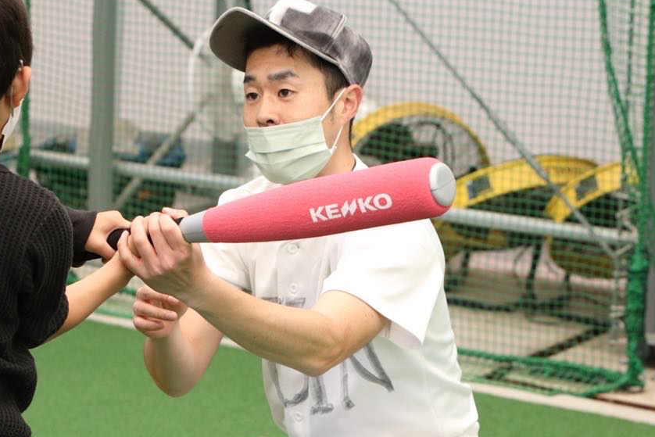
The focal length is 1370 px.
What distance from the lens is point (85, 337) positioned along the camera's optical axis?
5736mm

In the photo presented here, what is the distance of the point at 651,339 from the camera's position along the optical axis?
5598 mm

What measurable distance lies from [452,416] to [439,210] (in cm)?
82

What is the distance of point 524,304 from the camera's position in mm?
6272

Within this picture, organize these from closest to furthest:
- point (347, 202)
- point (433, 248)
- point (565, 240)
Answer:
1. point (347, 202)
2. point (433, 248)
3. point (565, 240)

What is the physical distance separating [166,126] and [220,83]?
4.43 feet

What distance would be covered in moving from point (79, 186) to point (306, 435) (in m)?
4.64

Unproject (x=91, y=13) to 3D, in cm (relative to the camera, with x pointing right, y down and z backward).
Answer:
(-134, -116, -772)

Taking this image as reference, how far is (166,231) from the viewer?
2033 millimetres

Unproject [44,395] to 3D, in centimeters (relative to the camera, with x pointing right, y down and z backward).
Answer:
(-103, 64, -492)

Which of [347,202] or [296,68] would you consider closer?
[347,202]

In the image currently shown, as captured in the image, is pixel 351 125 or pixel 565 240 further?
pixel 565 240

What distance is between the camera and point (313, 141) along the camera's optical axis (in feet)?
8.46

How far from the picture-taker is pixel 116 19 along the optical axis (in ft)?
22.1

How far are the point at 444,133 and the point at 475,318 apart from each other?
0.85 meters

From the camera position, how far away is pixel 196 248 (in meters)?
2.06

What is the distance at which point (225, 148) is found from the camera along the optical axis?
696cm

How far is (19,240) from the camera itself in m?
1.97

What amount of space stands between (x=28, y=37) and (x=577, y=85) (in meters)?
4.72

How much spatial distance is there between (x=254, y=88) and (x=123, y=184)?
4.57m

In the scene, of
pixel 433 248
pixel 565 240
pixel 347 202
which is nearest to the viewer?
pixel 347 202

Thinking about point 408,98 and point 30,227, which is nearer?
point 30,227

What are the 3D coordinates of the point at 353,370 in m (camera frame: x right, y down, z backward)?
(0.05, 0.28, -2.57)
